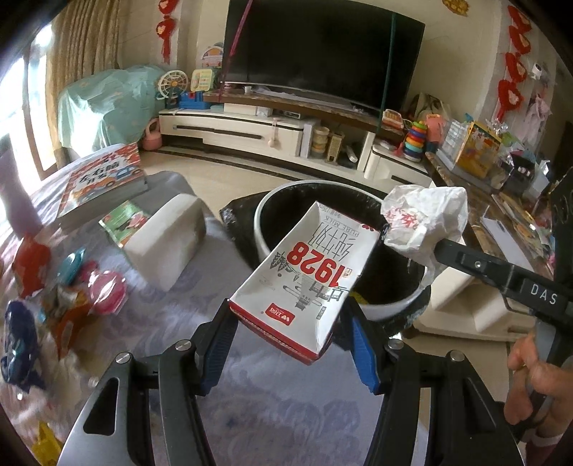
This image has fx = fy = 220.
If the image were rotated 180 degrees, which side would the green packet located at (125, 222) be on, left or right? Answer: right
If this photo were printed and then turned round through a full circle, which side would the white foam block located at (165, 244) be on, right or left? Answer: left
